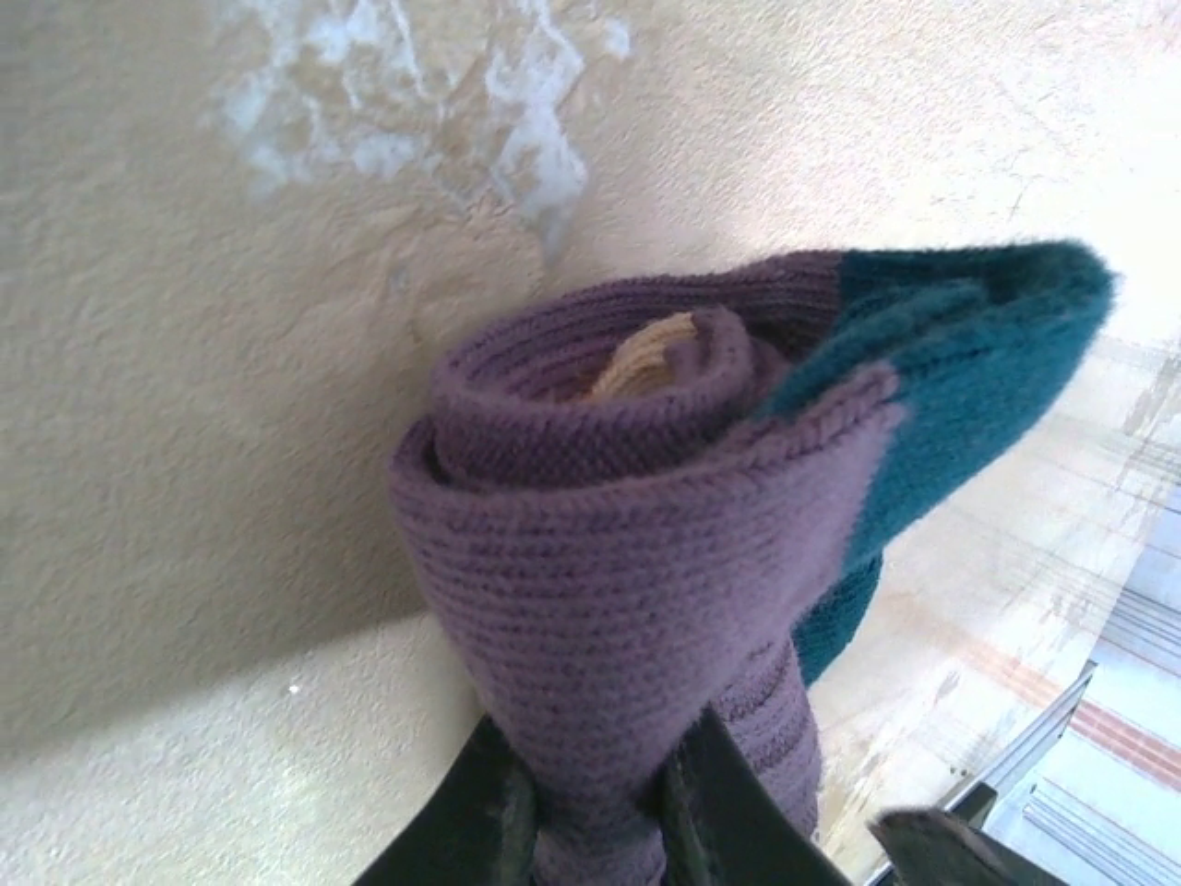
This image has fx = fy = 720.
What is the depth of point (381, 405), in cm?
8.6
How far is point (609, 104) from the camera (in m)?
0.09
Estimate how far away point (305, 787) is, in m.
0.10
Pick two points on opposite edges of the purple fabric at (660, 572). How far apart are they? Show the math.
True size ≈ 4.1 cm
Edges: (452, 639), (860, 508)
Size in the image = √((860 - 452)² + (639 - 508)²) = 429 px
